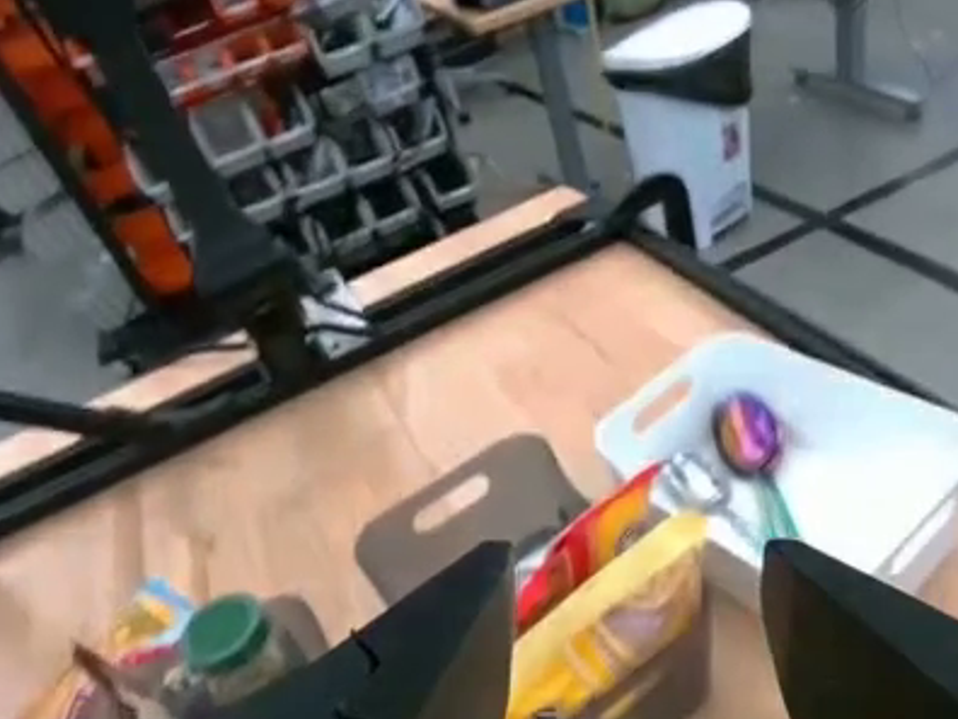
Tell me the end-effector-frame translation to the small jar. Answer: 0.179 meters left, 0.181 meters down and 0.239 meters forward
